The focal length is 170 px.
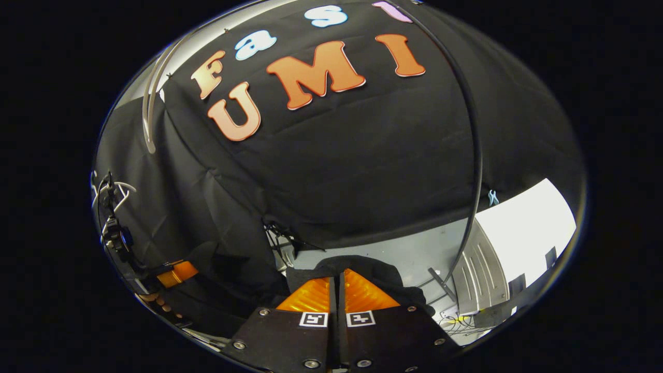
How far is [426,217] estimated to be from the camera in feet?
3.272

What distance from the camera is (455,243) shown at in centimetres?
87.0

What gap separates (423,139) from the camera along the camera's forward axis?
0.702m

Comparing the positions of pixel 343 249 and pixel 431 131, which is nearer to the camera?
pixel 431 131

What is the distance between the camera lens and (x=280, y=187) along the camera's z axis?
0.918m

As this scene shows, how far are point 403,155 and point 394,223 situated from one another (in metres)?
0.531

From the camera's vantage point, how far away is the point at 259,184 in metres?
0.935

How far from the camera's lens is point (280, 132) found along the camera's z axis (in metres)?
0.737

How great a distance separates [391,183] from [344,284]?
830mm

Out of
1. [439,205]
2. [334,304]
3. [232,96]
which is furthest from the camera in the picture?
[439,205]

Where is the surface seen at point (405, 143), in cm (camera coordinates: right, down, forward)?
(35.7, -26.0, 72.9)

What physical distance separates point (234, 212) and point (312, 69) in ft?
3.372

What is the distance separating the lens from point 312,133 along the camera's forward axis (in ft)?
2.414

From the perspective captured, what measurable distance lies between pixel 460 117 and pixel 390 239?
3.426ft

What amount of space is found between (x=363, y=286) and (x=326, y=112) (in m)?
0.751

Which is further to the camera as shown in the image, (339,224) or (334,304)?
(339,224)

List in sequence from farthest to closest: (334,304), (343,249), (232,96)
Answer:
(343,249) → (232,96) → (334,304)

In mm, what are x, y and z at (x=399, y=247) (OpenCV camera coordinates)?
(476, 469, 1063)

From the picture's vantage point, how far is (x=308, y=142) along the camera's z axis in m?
0.763

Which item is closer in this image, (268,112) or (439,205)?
(268,112)

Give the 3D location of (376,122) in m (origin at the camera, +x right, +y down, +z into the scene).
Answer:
(0.201, -0.357, 0.684)

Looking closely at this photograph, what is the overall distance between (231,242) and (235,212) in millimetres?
310

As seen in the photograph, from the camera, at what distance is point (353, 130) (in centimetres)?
71.8
